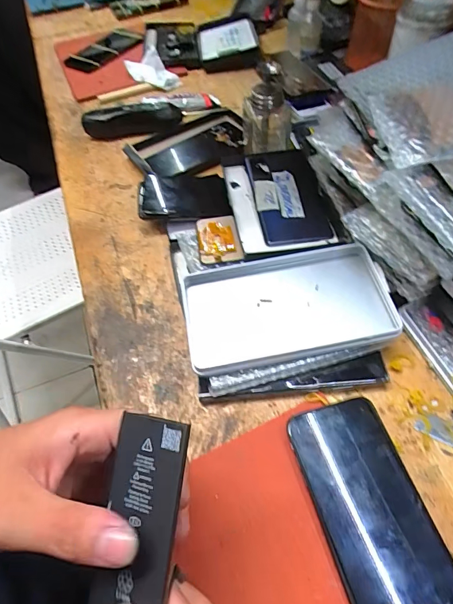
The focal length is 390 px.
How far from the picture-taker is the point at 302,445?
300mm

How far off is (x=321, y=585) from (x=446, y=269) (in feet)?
0.78

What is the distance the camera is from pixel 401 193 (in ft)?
0.95

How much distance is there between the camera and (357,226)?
0.34 m

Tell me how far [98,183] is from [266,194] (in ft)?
0.77

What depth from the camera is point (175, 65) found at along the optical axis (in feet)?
2.21

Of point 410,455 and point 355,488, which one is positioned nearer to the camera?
point 355,488

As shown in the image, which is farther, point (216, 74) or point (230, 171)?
point (216, 74)

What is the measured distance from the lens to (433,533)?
26.4cm

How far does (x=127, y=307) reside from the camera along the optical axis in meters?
0.41

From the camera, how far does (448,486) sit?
0.29 metres

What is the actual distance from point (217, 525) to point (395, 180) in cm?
28.8

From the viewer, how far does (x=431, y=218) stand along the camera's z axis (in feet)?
0.88

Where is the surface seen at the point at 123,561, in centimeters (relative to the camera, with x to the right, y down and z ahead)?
(-4.7, 11.7, 17.7)

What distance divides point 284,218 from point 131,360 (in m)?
0.22

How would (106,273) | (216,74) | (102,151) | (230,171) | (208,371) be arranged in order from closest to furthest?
(208,371) → (106,273) → (230,171) → (102,151) → (216,74)

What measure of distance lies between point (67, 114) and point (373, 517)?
26.35 inches

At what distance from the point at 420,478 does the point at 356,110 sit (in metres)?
0.31

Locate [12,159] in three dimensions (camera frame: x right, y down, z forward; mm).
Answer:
(-775, -515, 1407)

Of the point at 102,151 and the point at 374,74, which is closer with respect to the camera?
the point at 374,74

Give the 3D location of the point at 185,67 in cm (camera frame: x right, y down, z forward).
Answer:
(-7.1, -40.5, 66.8)

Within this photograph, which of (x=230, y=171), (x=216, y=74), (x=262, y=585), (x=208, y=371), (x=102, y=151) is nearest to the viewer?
(x=262, y=585)

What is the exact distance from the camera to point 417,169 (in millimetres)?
287
